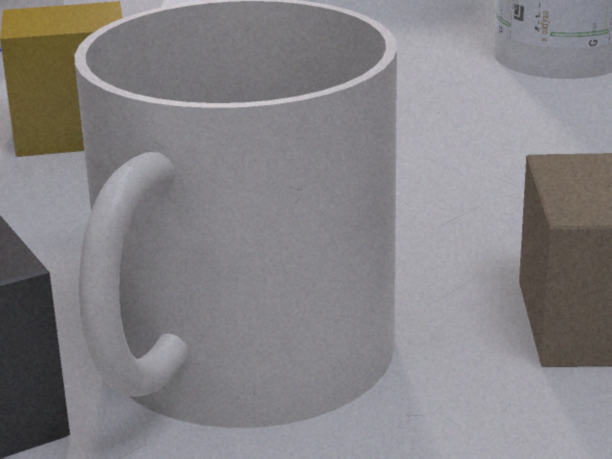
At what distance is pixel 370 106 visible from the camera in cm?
36.1

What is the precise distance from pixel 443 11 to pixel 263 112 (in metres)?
0.391

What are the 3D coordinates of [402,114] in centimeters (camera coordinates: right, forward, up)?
(4.2, 59.1, 5.0)

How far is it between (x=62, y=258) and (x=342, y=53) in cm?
13.5

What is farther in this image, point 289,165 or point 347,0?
point 347,0

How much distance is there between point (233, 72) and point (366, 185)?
0.264ft

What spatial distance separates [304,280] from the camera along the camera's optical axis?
368mm

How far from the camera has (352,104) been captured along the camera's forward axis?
354mm

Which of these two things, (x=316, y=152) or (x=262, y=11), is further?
(x=262, y=11)

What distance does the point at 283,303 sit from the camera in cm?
36.9

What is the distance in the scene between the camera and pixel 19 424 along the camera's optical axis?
373 mm

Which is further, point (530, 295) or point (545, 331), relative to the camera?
point (530, 295)

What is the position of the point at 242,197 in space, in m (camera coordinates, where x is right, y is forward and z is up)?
(-0.017, 0.352, 0.008)

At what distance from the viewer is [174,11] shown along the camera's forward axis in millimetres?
414

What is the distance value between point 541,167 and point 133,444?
6.00 inches

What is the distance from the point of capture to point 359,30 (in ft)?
1.321

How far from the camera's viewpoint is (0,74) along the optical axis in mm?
647
